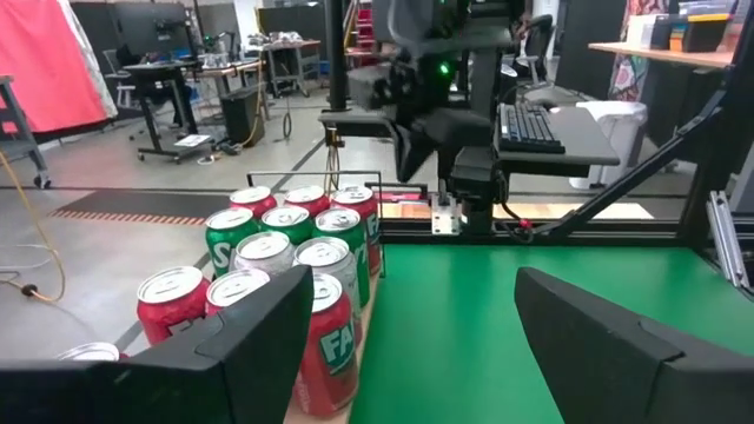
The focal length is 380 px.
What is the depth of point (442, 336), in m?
0.501
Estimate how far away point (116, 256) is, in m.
2.345
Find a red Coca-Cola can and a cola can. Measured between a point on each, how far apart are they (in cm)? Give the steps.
Red Coca-Cola can: pixel (171, 293), depth ≈ 33.5 cm
Cola can: pixel (242, 282), depth ≈ 34.4 cm
Offset across the image ≈ 6.1 cm
Depth offset = 34.4 − 33.5 = 0.9 cm
Straight-line distance = √(offset across the image² + depth offset²) = √(6.1² + 0.9²) = 6.2 cm
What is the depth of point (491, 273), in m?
0.614
